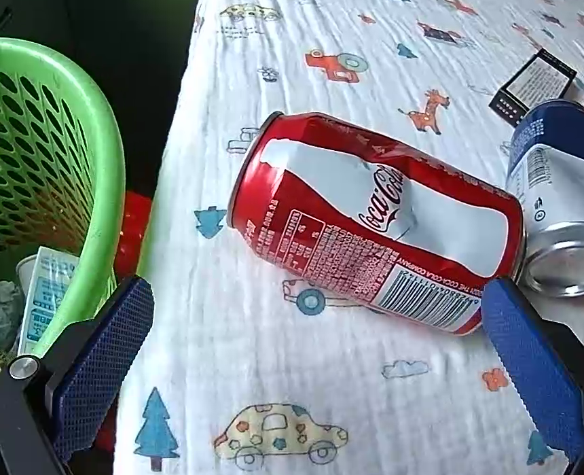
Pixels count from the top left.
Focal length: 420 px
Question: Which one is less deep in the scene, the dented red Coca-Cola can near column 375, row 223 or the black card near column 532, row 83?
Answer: dented red Coca-Cola can

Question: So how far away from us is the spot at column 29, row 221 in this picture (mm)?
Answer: 355

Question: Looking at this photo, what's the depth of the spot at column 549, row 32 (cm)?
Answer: 38.4

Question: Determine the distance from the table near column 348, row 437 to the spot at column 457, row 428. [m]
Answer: 0.050

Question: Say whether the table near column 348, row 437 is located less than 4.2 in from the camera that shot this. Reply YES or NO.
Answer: NO

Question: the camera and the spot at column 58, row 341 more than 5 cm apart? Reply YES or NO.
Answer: YES

